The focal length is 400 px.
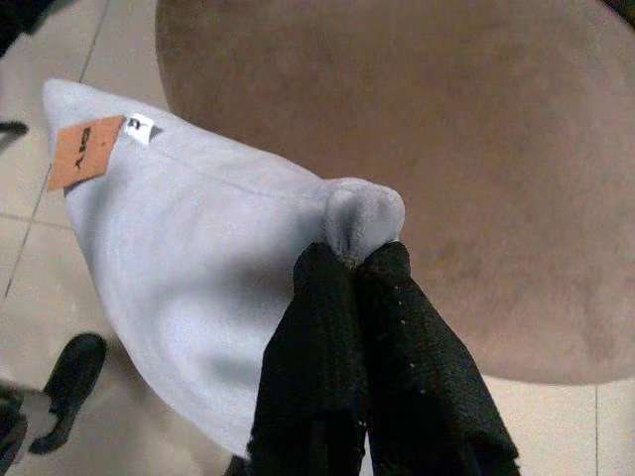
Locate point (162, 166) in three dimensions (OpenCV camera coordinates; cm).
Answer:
(-7.3, -3.1, 18.7)

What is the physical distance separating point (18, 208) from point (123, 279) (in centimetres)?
70.7

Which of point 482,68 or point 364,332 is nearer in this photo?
point 364,332

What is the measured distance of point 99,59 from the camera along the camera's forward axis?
0.84 metres

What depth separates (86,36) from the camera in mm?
846

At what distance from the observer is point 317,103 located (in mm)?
411

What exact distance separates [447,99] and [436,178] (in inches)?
3.63

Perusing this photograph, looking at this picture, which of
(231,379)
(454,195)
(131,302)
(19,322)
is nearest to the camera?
(231,379)

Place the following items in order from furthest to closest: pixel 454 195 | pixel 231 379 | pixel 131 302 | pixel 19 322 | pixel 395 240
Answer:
pixel 19 322
pixel 454 195
pixel 131 302
pixel 231 379
pixel 395 240

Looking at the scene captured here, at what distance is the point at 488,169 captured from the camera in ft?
1.37

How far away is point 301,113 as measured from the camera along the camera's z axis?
40.9 cm

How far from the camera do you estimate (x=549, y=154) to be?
438 mm

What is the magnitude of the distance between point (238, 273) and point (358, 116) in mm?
323

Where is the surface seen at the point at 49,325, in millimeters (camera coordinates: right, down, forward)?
(-451, 156, 674)

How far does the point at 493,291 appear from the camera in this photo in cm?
40.8

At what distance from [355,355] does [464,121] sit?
16.44 inches

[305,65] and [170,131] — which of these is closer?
[170,131]

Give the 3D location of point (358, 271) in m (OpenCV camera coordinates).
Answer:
(0.009, 0.008, 0.085)

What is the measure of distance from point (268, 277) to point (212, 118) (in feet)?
1.12

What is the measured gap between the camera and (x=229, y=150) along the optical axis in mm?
176

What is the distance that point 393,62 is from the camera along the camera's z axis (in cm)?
43.2

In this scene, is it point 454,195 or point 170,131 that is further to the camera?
point 454,195

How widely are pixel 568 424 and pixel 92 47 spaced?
49.76 inches
